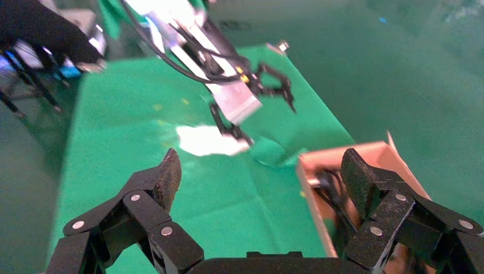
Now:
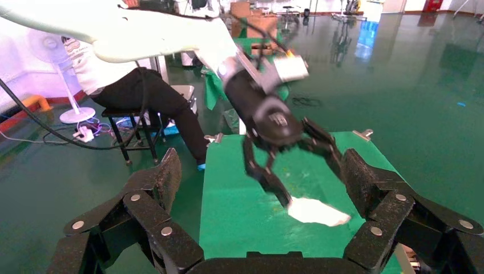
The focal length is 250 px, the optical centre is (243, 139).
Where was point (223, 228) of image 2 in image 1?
[95, 178]
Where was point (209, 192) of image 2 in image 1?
[80, 136]
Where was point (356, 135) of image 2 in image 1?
[269, 48]
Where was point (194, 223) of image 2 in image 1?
hidden
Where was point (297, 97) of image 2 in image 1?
[226, 22]
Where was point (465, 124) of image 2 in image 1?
[384, 40]
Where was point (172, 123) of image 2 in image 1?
[69, 60]
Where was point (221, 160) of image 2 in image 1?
[100, 94]
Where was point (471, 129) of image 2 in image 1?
[389, 45]
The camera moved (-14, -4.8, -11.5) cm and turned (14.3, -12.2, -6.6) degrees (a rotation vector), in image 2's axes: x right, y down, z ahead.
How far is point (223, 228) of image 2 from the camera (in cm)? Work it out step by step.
Match in image 1: (95, 178)
Lens distortion: small
Corrected for the turn = (95, 178) rotated by (-14.3, 12.2, 6.6) degrees = (147, 224)
Disparity in x = 147 - 223 = -76 px
Pixels from centre = 147 - 243 = -96 px
Depth = (focal length * move right - pixels from centre * move ahead) / disparity = (250 * (-14) - (-96) * (-11.5)) / (-76) = (-3500 - 1104) / (-76) = -4604 / (-76) = 60.6 cm
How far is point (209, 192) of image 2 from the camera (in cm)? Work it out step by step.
Match in image 1: (80, 136)
Lens distortion: small
Corrected for the turn = (80, 136) rotated by (-14.3, 12.2, 6.6) degrees = (143, 182)
Disparity in x = 143 - 209 = -66 px
Pixels from centre = 143 - 243 = -100 px
Depth = (focal length * move right - pixels from centre * move ahead) / disparity = (250 * (-14) - (-100) * (-11.5)) / (-66) = (-3500 - 1150) / (-66) = -4650 / (-66) = 70.5 cm
